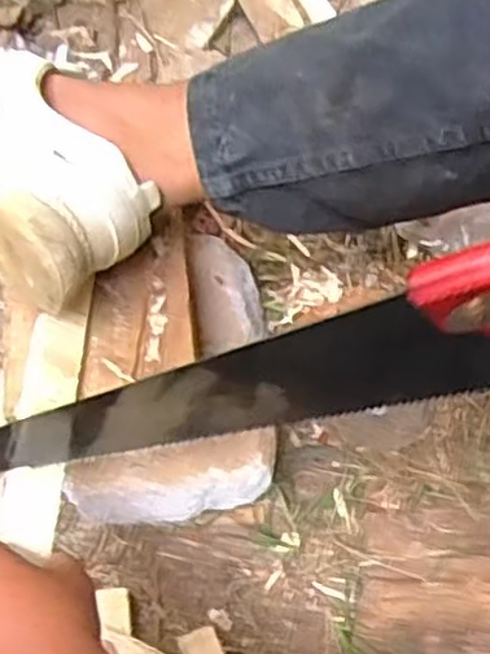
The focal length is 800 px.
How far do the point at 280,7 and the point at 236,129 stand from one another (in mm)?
417

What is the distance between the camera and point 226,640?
574mm

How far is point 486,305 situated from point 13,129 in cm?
30.8

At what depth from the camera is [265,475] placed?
546mm

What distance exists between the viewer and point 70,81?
53.7 centimetres

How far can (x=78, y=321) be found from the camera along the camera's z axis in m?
0.527

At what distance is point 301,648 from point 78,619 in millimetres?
239

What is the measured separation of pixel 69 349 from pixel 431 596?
305mm

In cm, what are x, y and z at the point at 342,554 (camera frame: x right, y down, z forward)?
(7.4, 17.4, 58.9)

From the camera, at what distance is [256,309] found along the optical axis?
65.7 centimetres

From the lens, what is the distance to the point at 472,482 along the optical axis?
608 mm

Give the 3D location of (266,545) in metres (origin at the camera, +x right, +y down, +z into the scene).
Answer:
(0.017, 0.167, 0.599)

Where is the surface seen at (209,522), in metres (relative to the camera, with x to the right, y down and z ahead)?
(-0.026, 0.151, 0.610)

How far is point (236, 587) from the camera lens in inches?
23.09

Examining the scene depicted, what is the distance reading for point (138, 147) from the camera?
50.8 centimetres

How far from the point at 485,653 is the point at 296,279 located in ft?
1.158

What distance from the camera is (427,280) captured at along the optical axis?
0.969 ft
